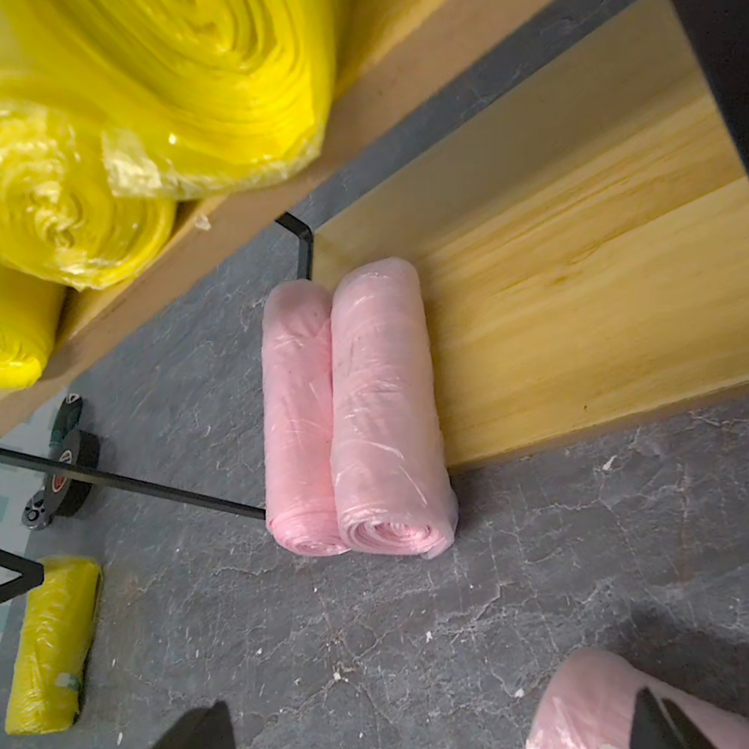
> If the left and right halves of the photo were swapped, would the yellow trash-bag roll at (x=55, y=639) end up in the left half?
No
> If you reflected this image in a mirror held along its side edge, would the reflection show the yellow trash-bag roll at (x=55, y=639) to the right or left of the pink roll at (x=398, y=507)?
Right
